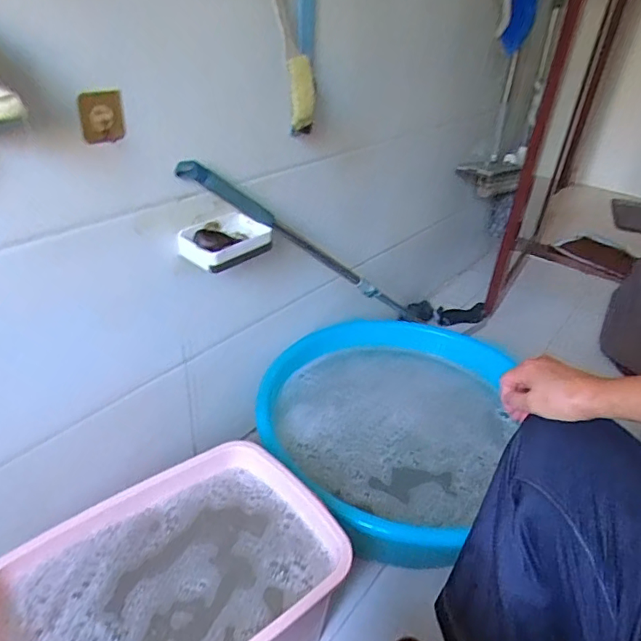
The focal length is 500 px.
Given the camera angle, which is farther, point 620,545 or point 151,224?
point 151,224

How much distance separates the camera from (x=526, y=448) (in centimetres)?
56.7

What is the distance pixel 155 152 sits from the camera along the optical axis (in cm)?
69.6

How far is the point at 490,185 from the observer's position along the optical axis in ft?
5.512

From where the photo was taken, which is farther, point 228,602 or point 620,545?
point 228,602

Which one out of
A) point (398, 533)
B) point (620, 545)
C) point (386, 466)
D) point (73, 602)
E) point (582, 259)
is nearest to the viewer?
point (620, 545)

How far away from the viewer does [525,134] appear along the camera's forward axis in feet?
6.517

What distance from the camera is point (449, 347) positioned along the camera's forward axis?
1.222 m

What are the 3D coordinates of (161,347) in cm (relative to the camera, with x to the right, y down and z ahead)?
(-27.1, 4.5, 85.7)

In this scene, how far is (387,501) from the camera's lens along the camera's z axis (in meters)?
0.877

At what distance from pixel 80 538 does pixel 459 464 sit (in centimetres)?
66.0

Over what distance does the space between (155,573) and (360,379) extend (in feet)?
1.958

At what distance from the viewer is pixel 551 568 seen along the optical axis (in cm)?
50.9

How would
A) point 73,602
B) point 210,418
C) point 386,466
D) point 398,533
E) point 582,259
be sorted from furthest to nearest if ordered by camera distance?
point 582,259, point 210,418, point 386,466, point 398,533, point 73,602

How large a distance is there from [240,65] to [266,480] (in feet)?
2.176

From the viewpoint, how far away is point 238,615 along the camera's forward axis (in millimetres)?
648

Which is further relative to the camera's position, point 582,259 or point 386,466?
point 582,259

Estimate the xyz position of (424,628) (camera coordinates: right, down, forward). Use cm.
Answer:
(16.4, 48.4, 78.9)

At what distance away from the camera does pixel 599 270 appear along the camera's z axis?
6.806ft

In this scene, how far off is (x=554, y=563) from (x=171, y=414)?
0.699m

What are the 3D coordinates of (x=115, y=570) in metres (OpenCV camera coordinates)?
(-0.278, 0.341, 0.683)

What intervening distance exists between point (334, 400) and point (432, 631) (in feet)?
1.481

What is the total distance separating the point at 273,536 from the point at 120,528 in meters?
0.223
